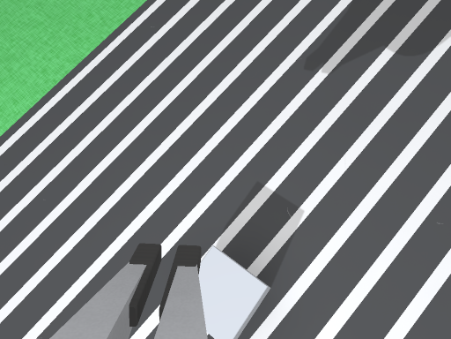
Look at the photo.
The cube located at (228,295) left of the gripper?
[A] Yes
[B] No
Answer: [B] No
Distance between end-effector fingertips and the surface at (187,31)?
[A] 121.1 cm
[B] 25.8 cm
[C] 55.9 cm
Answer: [B] 25.8 cm
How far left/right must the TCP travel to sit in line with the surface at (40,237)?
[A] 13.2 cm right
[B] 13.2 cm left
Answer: [B] 13.2 cm left
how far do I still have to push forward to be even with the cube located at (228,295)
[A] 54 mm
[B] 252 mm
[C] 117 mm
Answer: [A] 54 mm
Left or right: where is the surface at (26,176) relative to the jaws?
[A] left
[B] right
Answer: [A] left
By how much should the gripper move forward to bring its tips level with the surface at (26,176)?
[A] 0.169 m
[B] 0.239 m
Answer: [A] 0.169 m
